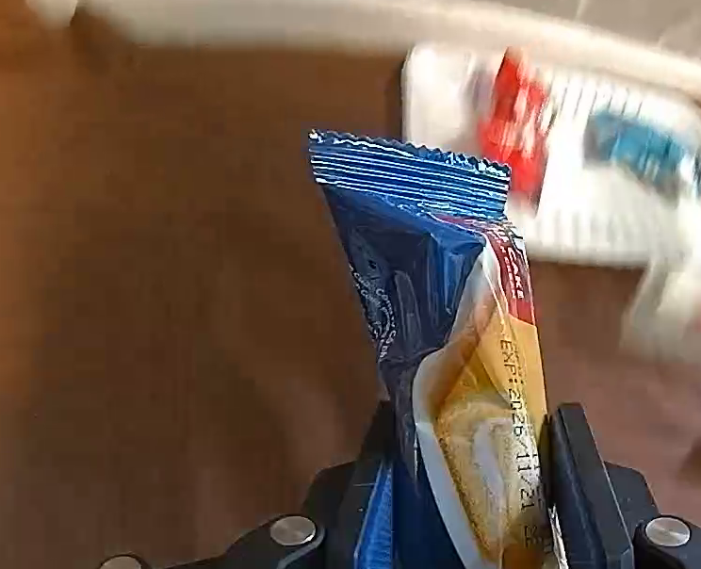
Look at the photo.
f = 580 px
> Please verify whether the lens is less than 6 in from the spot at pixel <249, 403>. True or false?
False.
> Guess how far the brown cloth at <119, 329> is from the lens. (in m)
Approximately 0.32 m.
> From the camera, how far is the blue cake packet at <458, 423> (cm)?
Approximately 9 cm.
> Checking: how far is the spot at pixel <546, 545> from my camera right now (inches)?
Approximately 4 in.
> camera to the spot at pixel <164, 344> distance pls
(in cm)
Approximately 32 cm.
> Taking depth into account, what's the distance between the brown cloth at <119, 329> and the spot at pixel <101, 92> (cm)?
Approximately 22 cm.
